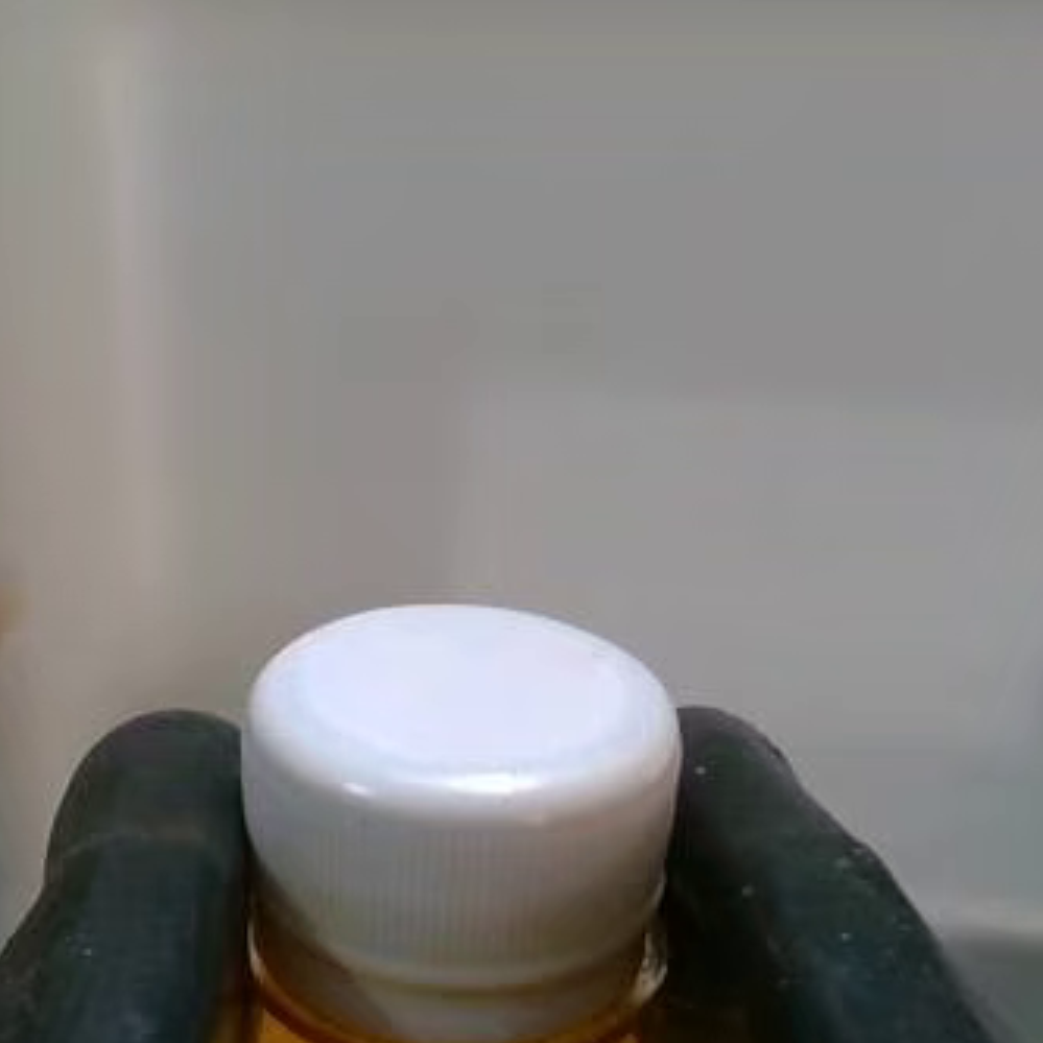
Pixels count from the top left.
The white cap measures three centimetres across.
